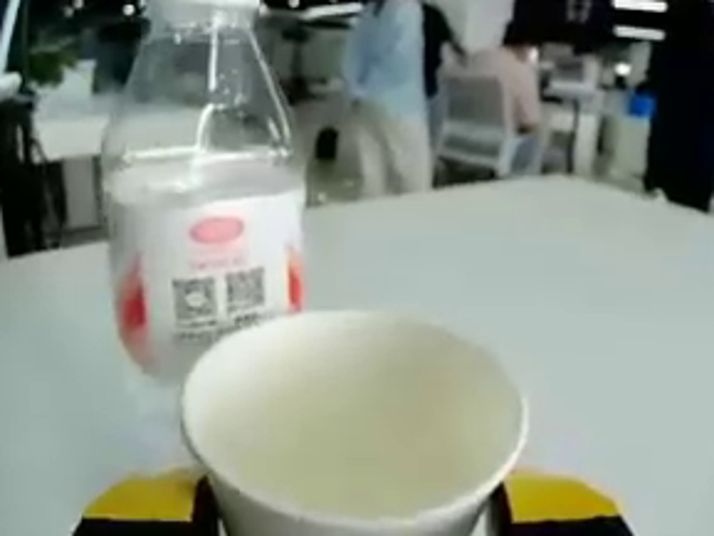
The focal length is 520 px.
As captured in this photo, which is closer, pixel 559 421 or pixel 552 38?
pixel 559 421

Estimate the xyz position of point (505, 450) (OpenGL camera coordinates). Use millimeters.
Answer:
(28, -34, -91)

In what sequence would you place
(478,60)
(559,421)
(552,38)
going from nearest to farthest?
1. (559,421)
2. (478,60)
3. (552,38)

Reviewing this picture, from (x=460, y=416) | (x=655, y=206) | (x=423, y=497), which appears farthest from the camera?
(x=655, y=206)

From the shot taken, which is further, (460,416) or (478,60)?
(478,60)

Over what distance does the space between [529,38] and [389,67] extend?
2.660ft

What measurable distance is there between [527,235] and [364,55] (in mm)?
2275

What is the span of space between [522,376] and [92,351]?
224mm

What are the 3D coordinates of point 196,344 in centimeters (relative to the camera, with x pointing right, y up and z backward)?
(-4.1, -2.0, -12.9)

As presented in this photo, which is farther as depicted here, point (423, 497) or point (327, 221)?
point (327, 221)

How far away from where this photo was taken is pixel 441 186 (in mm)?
2860

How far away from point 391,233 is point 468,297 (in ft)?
0.487

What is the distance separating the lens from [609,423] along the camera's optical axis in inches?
8.55

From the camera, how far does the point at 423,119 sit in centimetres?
262.4

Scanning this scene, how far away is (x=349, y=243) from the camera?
44.3 centimetres

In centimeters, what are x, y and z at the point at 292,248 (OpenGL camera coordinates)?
(-1.7, 0.5, -14.2)

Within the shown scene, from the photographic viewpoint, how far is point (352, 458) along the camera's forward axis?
9.6 cm

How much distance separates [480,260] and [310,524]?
0.366 metres

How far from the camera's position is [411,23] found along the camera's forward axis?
2394 mm

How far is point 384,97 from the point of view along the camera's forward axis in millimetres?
2524

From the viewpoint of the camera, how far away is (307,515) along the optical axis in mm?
73

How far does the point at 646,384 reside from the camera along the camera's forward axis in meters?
0.247

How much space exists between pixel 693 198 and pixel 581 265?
6.355 ft
